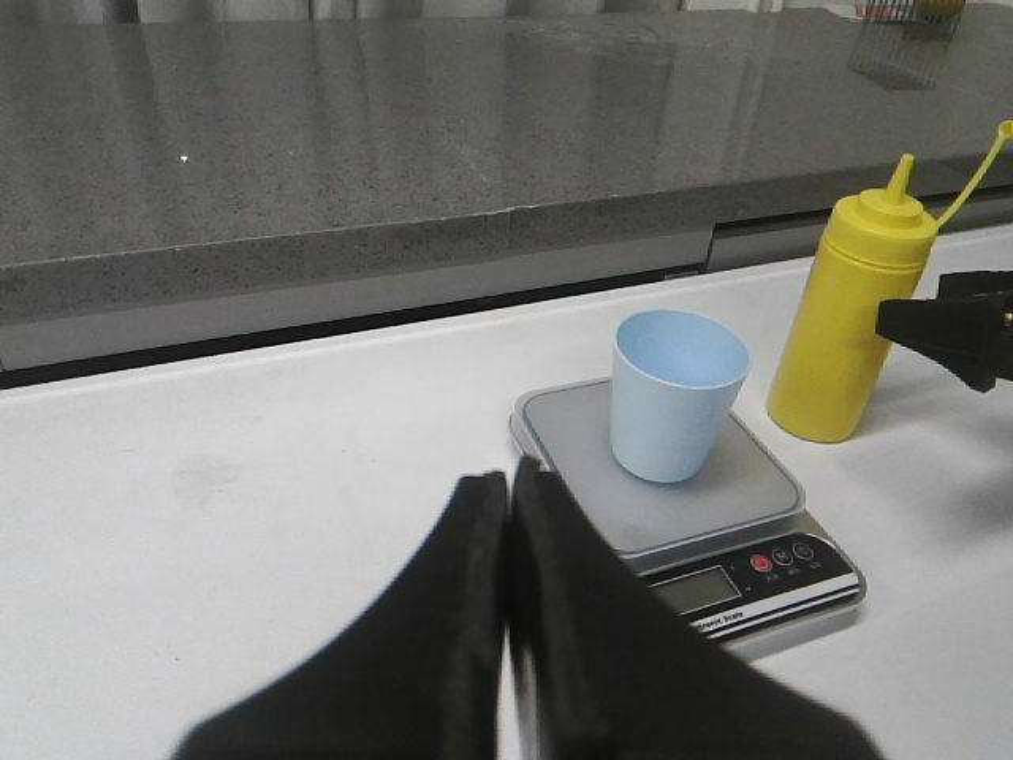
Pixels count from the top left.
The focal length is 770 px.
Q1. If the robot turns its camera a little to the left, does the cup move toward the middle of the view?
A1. no

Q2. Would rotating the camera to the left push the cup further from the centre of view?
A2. yes

